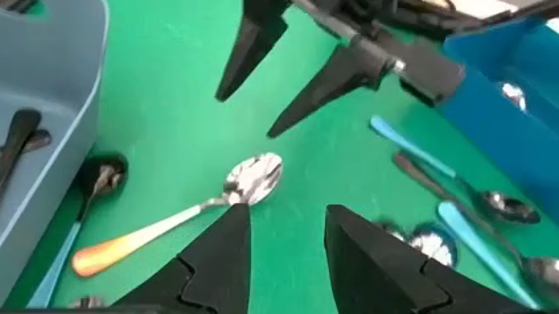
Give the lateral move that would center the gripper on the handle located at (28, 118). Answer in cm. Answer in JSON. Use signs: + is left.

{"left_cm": 18.7}

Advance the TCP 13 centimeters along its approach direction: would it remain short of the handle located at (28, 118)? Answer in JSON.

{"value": true}

